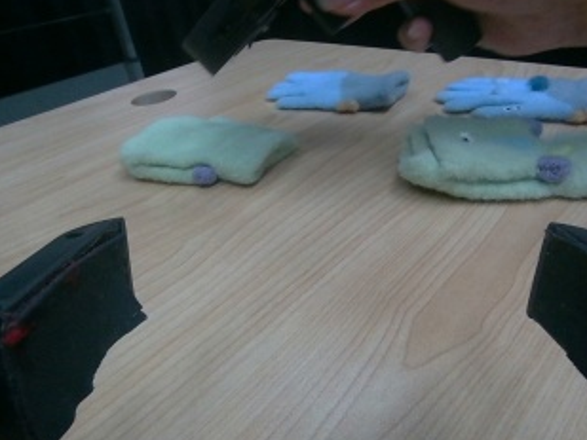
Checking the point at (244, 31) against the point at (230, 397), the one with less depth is the point at (230, 397).
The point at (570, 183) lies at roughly 8.4 in from the camera.
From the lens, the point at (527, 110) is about 11.6 in away.
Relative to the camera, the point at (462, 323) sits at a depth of 6.3 in.
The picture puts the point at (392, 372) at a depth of 5.7 in.
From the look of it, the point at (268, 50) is 22.6 in from the camera.
